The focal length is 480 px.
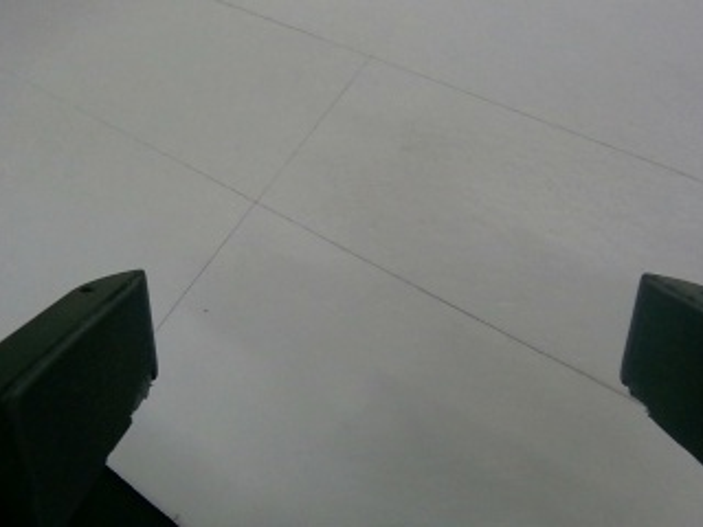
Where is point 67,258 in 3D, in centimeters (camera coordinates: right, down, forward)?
(-11.9, -0.2, 19.5)

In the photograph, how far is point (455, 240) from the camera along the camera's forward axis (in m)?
0.184

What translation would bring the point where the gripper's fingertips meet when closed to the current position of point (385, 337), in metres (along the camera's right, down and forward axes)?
(0.006, 0.018, 0.058)

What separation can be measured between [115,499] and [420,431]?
104 mm

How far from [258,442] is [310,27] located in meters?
0.196

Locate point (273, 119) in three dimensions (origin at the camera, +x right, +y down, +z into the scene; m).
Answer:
(-0.035, -0.065, 0.216)

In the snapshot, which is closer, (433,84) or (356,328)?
(356,328)

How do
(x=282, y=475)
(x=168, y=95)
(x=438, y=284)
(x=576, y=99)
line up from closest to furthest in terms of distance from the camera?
(x=282, y=475) < (x=438, y=284) < (x=576, y=99) < (x=168, y=95)

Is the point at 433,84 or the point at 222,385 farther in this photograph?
the point at 433,84

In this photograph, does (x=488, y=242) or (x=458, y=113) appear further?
(x=458, y=113)

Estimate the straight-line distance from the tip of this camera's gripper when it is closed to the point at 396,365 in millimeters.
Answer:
60

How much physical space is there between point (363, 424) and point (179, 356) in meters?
0.072

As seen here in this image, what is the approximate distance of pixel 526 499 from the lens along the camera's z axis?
0.146 meters

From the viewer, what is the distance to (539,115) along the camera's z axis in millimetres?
205

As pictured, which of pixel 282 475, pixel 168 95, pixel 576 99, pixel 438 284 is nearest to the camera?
pixel 282 475

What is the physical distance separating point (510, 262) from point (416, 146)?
64mm

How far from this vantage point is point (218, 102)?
22.3cm

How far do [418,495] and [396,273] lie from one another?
0.248ft

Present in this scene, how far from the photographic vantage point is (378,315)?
174 millimetres

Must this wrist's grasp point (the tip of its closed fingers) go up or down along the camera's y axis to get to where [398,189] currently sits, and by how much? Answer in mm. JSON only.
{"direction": "up", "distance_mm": 38}

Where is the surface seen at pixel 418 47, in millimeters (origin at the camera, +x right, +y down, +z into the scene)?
(32, -103, 227)

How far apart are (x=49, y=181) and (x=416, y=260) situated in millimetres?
169

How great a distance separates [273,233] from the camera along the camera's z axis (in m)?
0.191

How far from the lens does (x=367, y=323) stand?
173mm

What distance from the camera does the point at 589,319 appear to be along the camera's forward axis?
0.549 feet

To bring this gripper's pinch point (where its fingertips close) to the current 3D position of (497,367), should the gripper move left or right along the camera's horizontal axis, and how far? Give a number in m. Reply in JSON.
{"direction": "right", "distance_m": 0.043}

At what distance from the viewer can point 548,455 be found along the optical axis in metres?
0.151
